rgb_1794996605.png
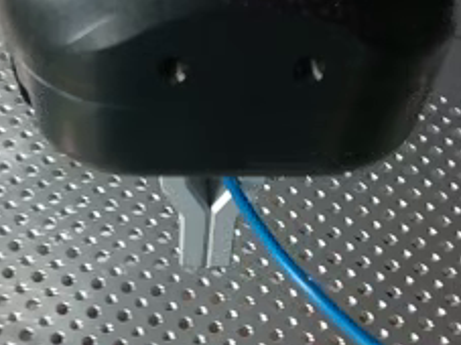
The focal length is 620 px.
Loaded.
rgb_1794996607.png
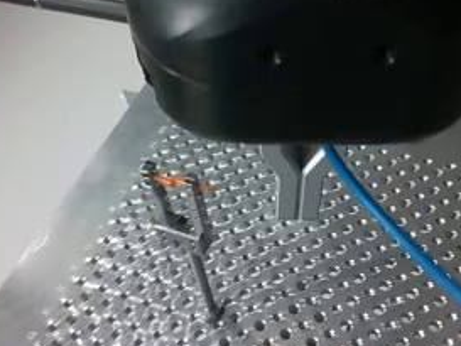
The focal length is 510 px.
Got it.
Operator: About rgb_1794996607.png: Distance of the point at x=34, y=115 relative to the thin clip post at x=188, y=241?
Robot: Approx. 1448 millimeters.
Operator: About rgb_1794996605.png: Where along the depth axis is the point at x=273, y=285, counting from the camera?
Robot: Approx. 419 millimeters.
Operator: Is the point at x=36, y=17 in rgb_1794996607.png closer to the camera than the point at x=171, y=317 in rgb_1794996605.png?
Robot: Nope.
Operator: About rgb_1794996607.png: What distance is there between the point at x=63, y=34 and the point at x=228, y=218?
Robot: Approx. 1583 millimeters.
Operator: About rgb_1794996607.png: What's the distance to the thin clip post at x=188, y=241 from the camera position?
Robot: Approx. 295 millimeters.
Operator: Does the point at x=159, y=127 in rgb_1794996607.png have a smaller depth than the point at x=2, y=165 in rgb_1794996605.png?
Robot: Nope.
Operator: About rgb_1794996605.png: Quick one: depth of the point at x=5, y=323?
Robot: Approx. 378 millimeters.
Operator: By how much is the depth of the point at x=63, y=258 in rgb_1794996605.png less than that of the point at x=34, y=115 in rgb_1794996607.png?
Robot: 1202 millimeters.
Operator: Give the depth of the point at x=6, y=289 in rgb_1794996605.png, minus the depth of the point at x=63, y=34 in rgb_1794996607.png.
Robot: -1435 millimeters.
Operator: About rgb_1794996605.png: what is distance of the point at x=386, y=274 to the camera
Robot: Approx. 437 millimeters.
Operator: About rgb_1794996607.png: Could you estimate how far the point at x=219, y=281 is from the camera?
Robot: Approx. 406 millimeters.
